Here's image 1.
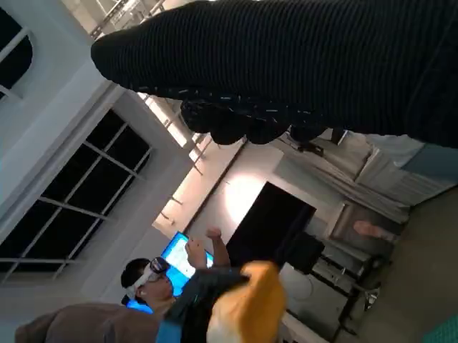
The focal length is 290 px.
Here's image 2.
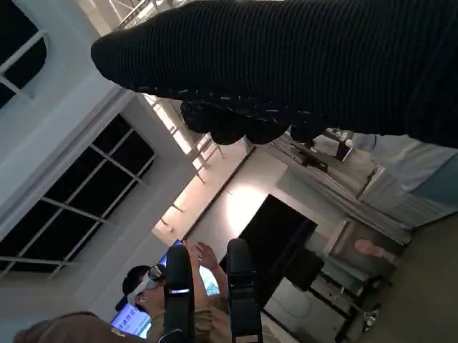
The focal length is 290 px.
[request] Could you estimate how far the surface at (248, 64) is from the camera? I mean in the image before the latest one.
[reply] approx. 6.6 centimetres
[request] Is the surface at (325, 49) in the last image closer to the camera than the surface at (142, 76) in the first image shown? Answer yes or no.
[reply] yes
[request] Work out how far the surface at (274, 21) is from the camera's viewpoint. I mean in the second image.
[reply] approx. 6.3 centimetres
